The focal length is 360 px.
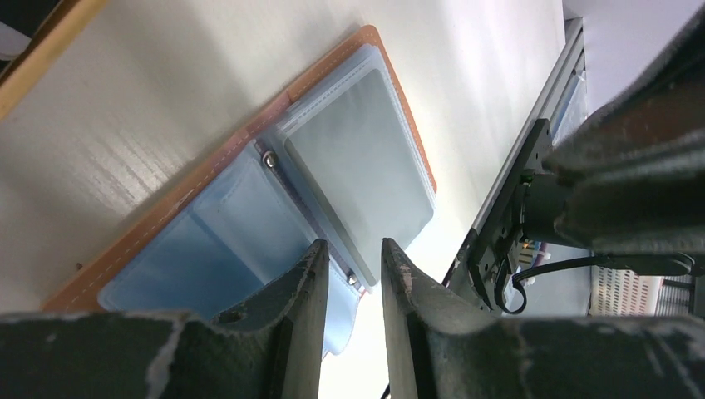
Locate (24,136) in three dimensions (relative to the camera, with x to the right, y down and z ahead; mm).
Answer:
(-80, -15, 85)

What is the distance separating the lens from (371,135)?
153 mm

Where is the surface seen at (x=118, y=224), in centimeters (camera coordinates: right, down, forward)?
(-6.8, 0.7, 10.2)

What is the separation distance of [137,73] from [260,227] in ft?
0.196

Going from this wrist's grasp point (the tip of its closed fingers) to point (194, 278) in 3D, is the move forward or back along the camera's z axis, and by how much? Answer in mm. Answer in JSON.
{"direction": "back", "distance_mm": 37}

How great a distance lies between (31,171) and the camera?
0.087 metres

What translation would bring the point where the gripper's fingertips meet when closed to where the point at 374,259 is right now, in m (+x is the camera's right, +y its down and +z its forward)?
(0.010, 0.010, 0.023)

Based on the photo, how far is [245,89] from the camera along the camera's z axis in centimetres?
12.6

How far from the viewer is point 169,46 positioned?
0.106m

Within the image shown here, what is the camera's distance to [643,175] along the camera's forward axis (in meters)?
0.067

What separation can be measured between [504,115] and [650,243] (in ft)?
0.836

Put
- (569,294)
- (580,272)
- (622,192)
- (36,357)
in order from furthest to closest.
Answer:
(580,272) > (569,294) > (622,192) > (36,357)

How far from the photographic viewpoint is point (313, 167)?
0.135 metres

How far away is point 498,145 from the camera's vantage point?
11.87 inches

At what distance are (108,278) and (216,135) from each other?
0.053 metres

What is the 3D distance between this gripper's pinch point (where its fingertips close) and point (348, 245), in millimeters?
10

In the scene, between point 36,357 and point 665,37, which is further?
point 665,37

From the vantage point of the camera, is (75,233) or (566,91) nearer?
(75,233)

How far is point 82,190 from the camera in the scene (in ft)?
0.310

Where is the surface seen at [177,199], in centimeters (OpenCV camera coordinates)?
(-5.6, 0.0, 11.0)

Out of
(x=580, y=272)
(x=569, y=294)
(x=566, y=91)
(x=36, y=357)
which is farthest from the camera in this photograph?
(x=580, y=272)

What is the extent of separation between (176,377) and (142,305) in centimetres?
8.4

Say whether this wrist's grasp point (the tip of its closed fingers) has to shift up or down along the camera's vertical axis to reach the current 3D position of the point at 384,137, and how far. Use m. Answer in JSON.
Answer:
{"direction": "up", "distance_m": 0.047}

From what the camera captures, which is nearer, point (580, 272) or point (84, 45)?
point (84, 45)

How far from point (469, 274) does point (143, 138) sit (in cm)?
24.4

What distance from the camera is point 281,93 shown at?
0.136 meters

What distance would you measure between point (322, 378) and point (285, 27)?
0.510 ft
